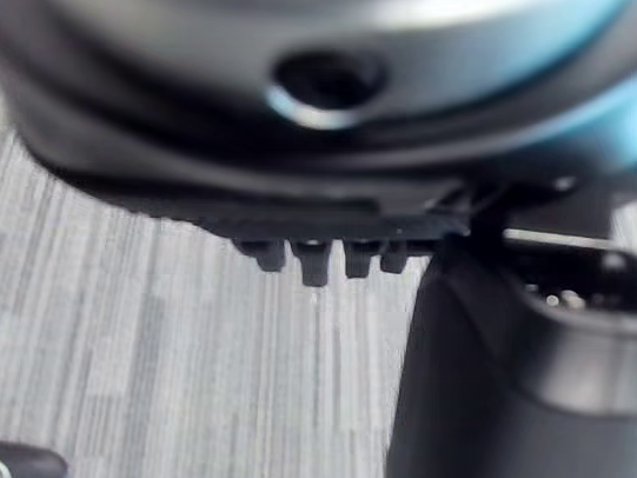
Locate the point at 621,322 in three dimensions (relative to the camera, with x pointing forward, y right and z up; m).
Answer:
(0.039, 0.036, -0.010)

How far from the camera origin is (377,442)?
56.9 centimetres

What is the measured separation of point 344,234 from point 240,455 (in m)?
0.549

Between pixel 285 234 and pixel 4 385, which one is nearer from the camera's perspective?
pixel 285 234

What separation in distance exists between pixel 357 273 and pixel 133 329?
0.476m

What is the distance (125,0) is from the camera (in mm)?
43

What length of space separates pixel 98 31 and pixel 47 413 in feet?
1.891

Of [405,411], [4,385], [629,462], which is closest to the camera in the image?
[629,462]

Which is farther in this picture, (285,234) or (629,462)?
(285,234)

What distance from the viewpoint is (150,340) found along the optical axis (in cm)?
51.1

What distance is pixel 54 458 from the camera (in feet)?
1.425

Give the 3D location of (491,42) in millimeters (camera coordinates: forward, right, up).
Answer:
(43, 21, 23)

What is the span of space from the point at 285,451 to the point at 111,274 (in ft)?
1.206

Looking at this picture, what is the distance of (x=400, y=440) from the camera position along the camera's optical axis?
0.060 m

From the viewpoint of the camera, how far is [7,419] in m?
0.440

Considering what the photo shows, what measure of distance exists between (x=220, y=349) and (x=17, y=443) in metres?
0.254

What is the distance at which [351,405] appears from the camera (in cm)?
57.3

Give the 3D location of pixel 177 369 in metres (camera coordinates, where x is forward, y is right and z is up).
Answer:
(0.509, -0.204, -0.191)

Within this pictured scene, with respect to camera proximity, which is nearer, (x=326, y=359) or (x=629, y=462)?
(x=629, y=462)

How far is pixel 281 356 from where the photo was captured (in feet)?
1.832

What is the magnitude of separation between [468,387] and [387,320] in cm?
62.1

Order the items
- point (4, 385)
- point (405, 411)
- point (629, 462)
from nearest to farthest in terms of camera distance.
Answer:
point (629, 462) → point (405, 411) → point (4, 385)

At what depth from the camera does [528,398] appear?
0.041 meters
